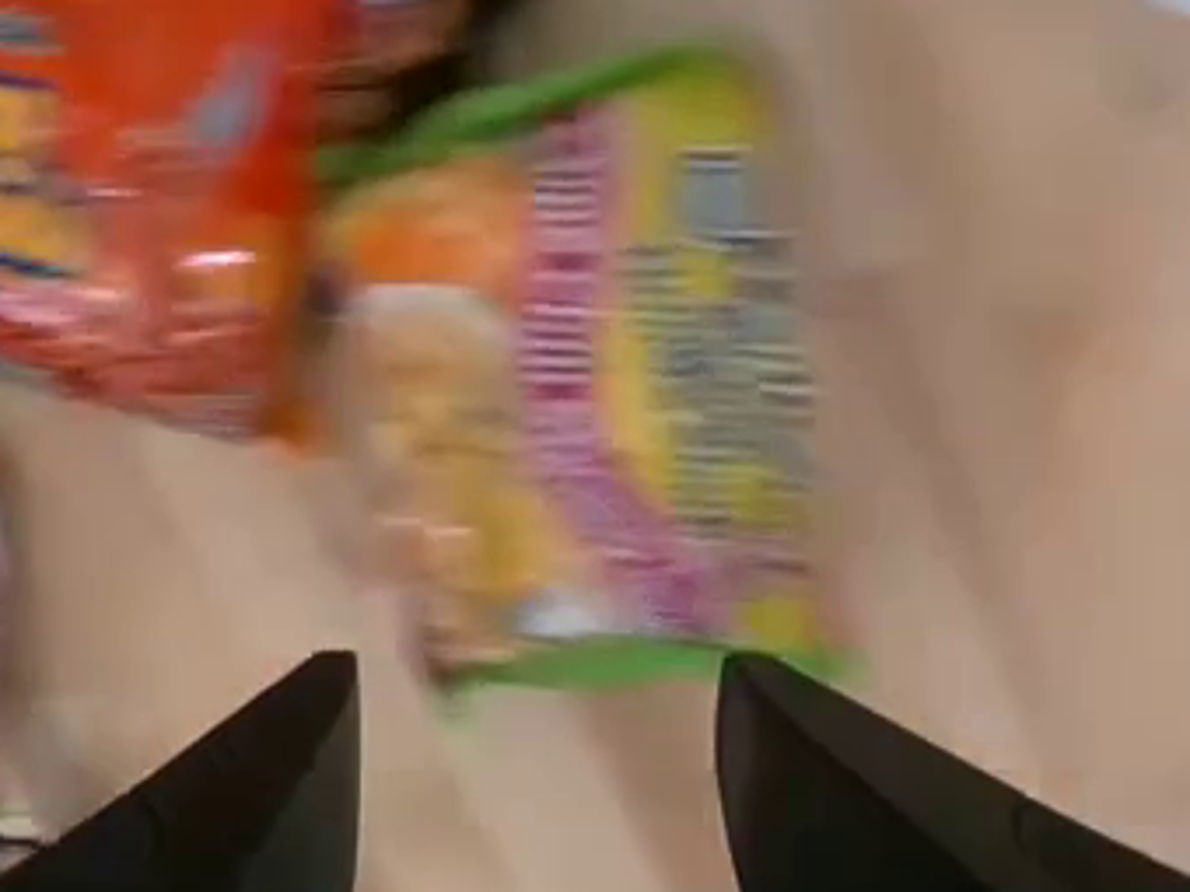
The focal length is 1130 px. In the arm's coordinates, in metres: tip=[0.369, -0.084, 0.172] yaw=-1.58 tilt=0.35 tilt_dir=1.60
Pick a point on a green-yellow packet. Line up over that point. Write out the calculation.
Green-yellow packet: at (600, 365)
Going straight down, the gripper lands at: (726, 358)
Gap right in the picture ≈ -0.027 m
Gap up in the picture ≈ -0.003 m
Picture right, in the arm's axes = (cos(yaw), sin(yaw)) = (cos(-1.58), sin(-1.58)) = (-0.009, -1.000)
Picture up, in the arm's axes = (-sin(yaw), cos(yaw)) = (1.000, -0.009)
Move = gap right * picture right + gap up * picture up = -0.027 * (-0.009, -1.000) + (-0.003) * (1.000, -0.009) = (-0.003, 0.027) m
New position = tip + move = (0.369, -0.084) + (-0.003, 0.027) = (0.366, -0.057) m
Length of the move = sqrt((-0.003)^2 + 0.027^2) = 0.027 m
Lined up before the move (within 0.02 m)? 0.027 >= 0.02, so no
